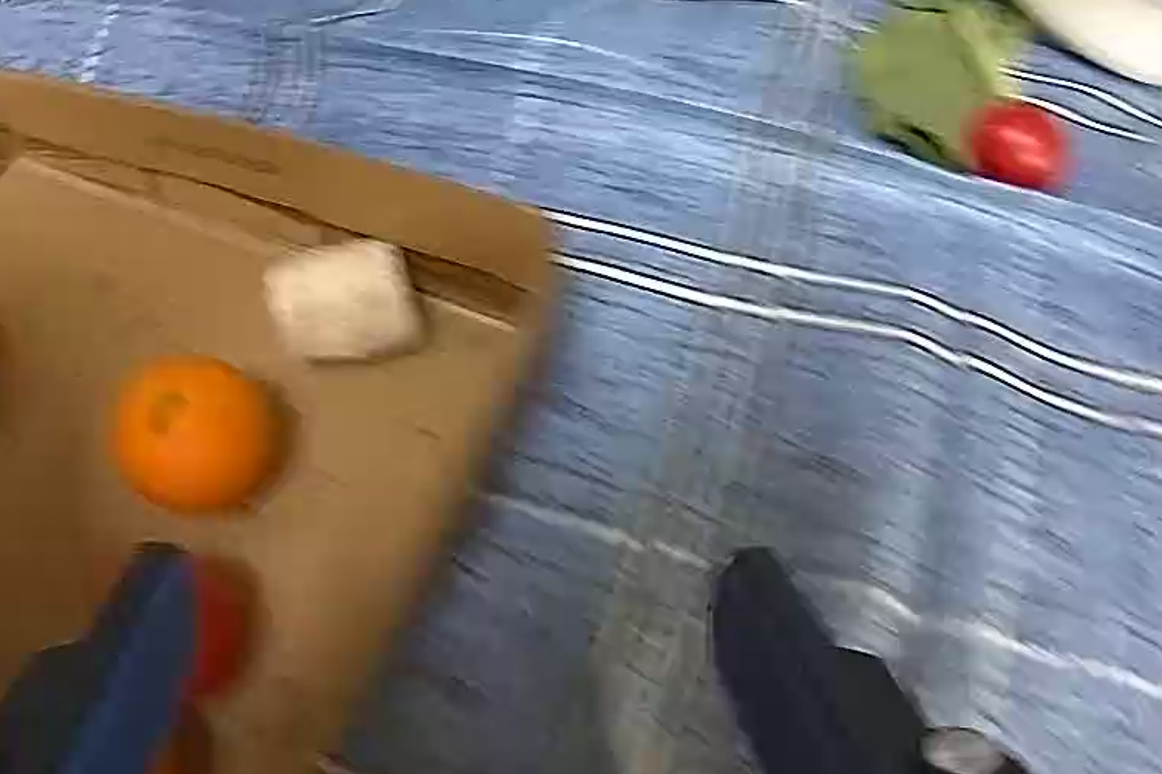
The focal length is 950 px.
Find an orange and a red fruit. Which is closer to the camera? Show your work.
Orange: pixel (195, 425), depth ≈ 19.4 cm
Red fruit: pixel (1019, 145), depth ≈ 23.7 cm
Depths: 19.4 < 23.7
Closer: orange
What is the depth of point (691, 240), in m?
0.253
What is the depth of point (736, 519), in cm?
20.2
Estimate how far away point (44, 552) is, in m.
0.207
